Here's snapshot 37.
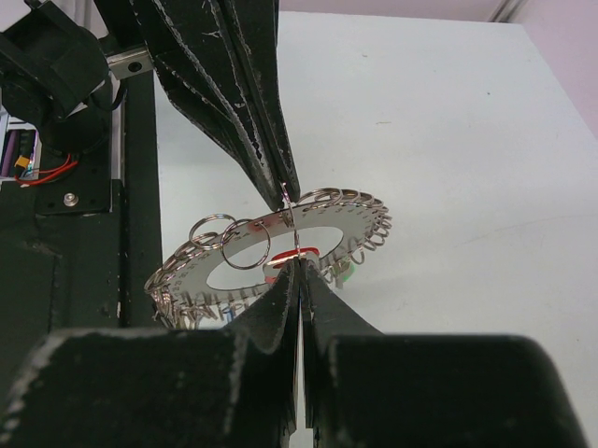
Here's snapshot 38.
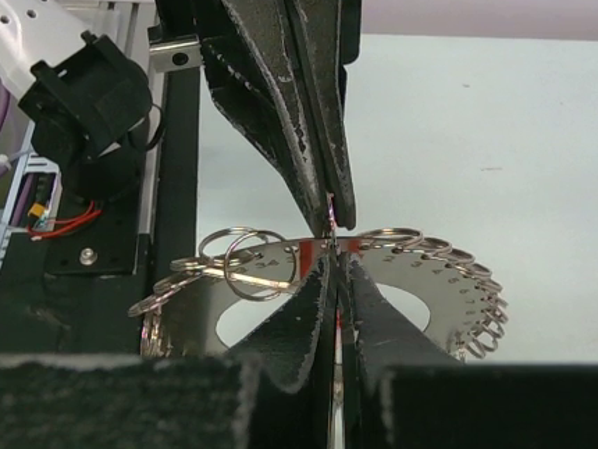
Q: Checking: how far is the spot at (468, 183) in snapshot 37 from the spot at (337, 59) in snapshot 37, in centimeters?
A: 28.1 cm.
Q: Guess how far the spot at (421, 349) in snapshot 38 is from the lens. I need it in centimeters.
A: 8.2 cm.
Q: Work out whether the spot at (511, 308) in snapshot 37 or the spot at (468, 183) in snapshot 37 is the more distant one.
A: The spot at (468, 183) in snapshot 37.
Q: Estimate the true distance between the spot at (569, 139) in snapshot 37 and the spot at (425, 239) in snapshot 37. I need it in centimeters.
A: 36.0 cm.
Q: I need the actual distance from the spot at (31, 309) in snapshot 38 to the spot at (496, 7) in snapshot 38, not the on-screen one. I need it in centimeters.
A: 71.9 cm.
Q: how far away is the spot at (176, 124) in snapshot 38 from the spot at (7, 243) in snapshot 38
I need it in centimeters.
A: 20.2 cm.
